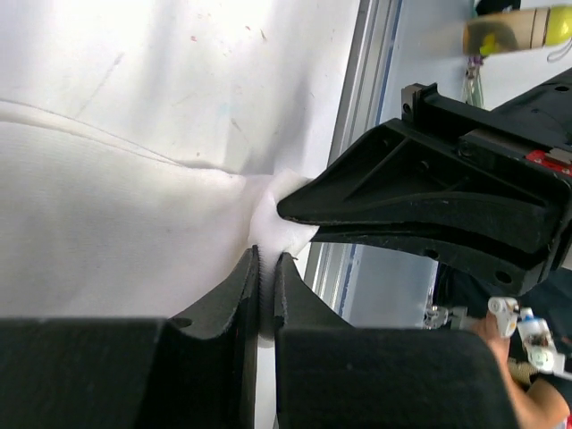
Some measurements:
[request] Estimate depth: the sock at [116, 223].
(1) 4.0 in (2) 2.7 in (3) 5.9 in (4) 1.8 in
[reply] (3)
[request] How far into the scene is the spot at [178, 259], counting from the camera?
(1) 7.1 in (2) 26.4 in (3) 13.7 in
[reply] (1)
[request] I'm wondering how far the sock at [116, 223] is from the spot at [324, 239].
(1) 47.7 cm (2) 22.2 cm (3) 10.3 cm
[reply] (3)
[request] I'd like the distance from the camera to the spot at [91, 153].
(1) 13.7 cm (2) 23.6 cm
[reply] (1)
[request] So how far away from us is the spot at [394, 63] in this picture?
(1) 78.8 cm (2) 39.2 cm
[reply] (2)
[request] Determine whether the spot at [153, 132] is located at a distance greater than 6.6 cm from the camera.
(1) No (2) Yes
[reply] (2)
